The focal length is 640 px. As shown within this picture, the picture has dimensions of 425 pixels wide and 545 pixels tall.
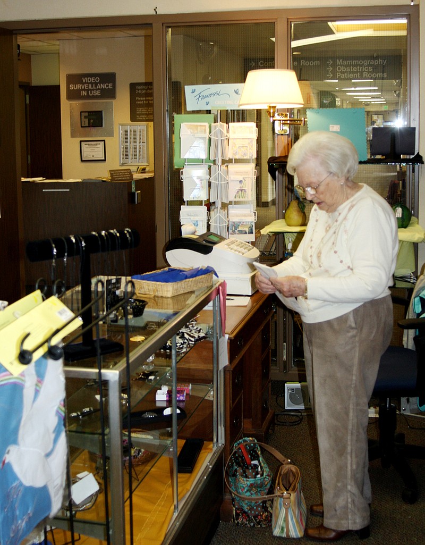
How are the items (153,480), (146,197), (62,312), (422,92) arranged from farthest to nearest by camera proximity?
(146,197) → (422,92) → (153,480) → (62,312)

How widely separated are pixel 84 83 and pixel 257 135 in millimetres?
4146

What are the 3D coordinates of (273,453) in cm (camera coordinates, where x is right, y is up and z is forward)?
(26, -77, 272)

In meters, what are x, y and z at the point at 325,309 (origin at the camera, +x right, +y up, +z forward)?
(0.41, -0.13, 2.31)

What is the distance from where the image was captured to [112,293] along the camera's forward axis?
171cm

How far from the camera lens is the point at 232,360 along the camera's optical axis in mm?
2598

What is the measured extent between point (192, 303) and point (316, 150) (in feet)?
2.39

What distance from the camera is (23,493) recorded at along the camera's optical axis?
111cm

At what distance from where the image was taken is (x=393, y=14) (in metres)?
3.87

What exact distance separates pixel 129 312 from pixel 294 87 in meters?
2.17

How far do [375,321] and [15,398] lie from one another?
152cm

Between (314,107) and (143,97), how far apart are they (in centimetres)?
385

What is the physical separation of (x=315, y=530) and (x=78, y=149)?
19.9 ft

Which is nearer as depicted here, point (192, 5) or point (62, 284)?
point (62, 284)

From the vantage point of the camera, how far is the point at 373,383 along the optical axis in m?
2.36

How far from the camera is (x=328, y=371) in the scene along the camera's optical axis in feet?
7.70

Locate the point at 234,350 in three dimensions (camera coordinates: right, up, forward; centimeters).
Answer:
(9, -32, 262)

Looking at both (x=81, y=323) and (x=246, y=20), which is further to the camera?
(x=246, y=20)

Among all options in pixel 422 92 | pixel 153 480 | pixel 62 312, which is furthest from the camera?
pixel 422 92

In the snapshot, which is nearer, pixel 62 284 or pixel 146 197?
pixel 62 284

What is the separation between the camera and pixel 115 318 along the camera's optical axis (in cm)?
174

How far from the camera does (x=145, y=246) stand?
596 centimetres

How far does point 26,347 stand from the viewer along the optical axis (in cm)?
109
